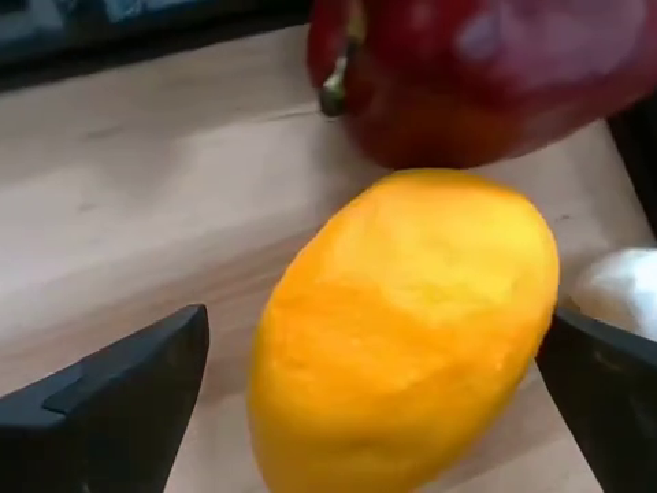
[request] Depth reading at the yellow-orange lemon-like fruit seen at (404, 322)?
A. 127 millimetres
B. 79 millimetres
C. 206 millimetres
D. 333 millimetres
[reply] B
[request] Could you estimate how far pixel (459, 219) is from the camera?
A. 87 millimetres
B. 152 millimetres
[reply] A
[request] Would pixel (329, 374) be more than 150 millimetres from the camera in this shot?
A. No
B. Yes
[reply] A
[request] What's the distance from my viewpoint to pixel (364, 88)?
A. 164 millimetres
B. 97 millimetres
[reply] B
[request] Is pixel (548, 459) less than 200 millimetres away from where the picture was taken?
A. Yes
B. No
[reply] A
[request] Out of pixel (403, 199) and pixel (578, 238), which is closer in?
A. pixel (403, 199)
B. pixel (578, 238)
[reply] A
